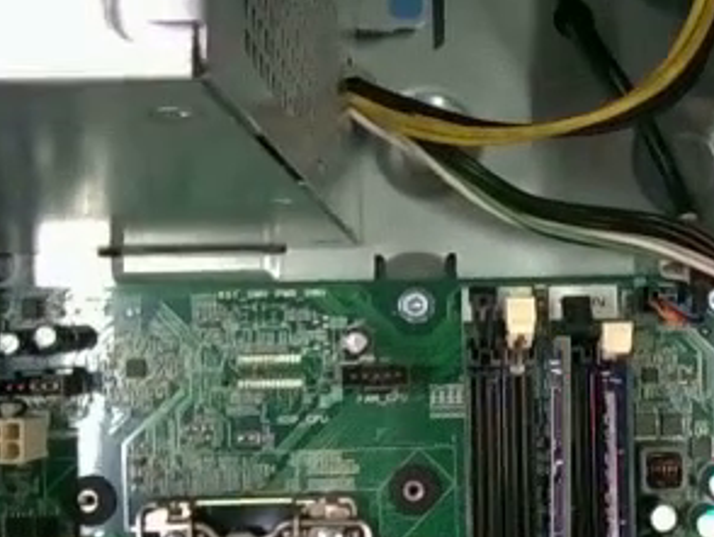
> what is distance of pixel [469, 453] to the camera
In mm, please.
Roughly 221 millimeters
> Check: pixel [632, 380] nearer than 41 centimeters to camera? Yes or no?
Yes
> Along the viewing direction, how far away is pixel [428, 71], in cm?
Roughly 24.4 centimeters
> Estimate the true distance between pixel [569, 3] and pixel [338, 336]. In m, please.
Roughly 0.100 meters
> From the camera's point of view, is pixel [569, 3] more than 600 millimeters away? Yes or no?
No
